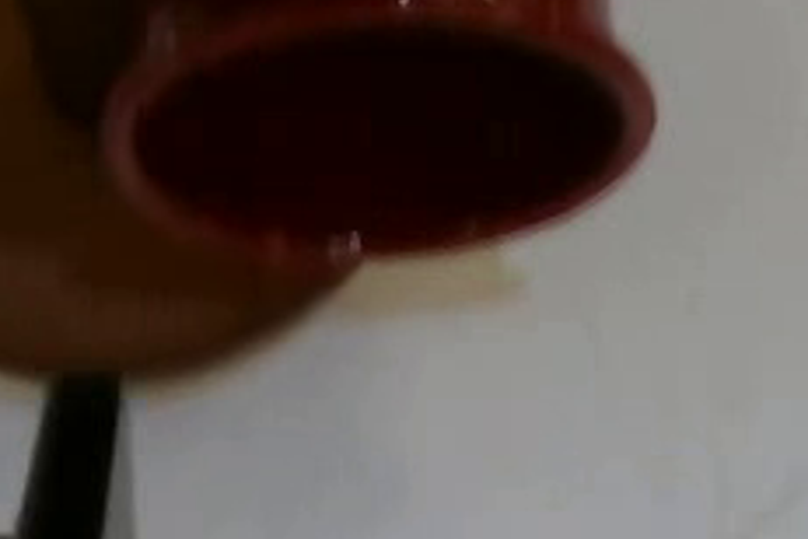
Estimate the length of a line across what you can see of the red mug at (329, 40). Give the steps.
True size ≈ 8.1 cm
Endpoints: (139, 51), (607, 24)
Size in pixels = √((607 - 139)² + (51 - 24)²) = 469 px
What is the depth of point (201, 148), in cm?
40.6
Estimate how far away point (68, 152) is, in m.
0.47
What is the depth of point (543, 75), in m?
0.40
